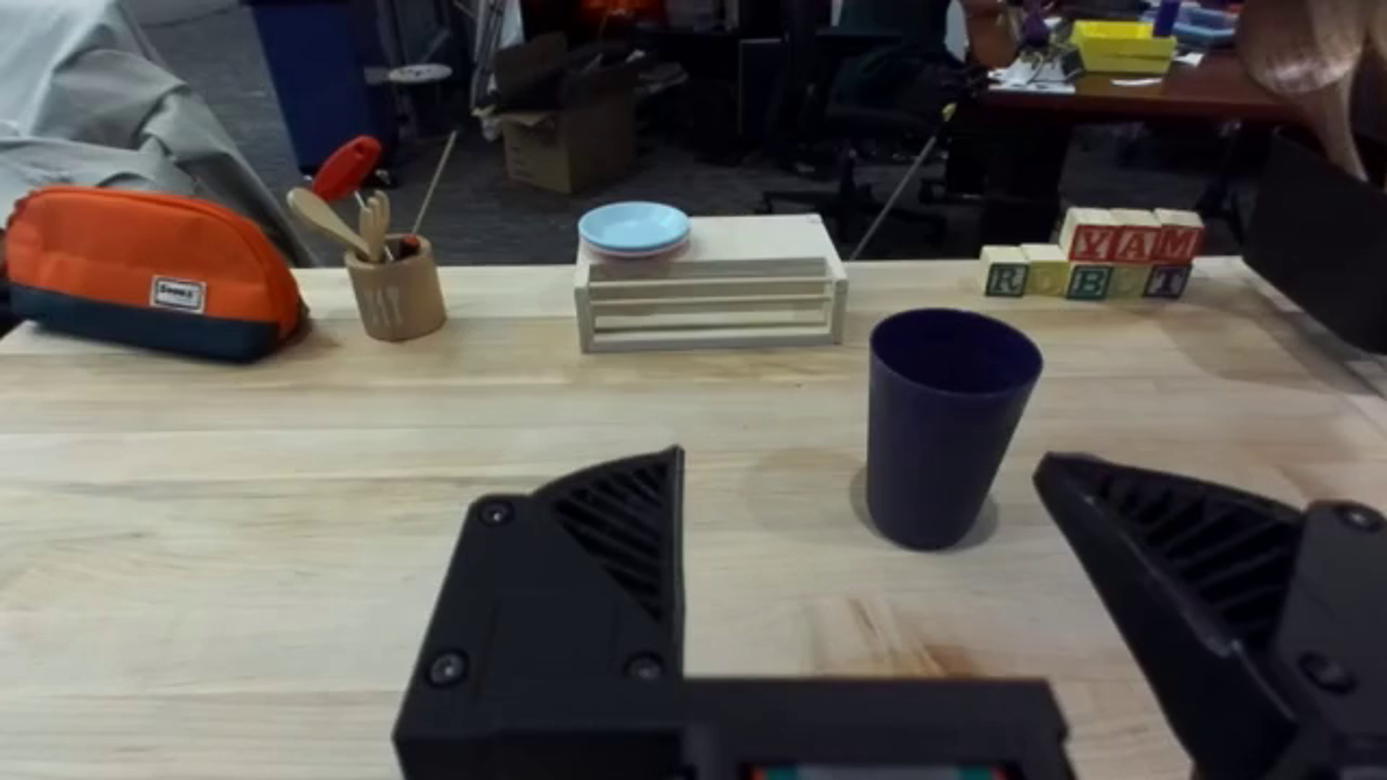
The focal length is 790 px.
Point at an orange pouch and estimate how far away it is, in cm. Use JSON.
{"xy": [146, 269], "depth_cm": 53.6}
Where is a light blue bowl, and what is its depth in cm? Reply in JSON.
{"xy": [633, 226], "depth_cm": 56.3}
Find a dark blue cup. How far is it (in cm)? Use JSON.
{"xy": [956, 360], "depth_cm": 39.5}
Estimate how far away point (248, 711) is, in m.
0.328
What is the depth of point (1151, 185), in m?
3.396
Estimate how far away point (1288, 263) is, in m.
0.535
